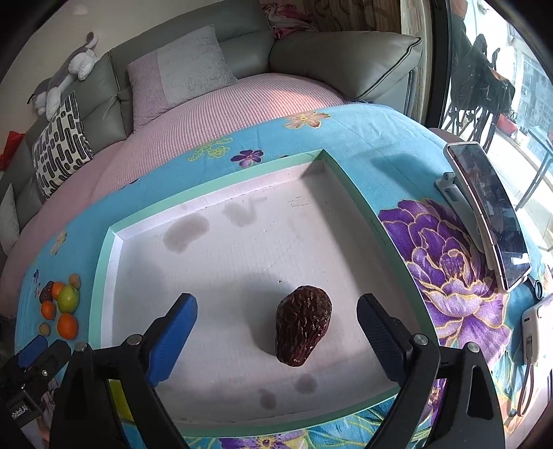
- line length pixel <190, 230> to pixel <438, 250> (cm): 26
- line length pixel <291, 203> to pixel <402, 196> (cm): 12
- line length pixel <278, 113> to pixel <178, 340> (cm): 44
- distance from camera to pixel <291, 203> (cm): 22
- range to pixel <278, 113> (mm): 394
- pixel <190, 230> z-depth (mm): 226
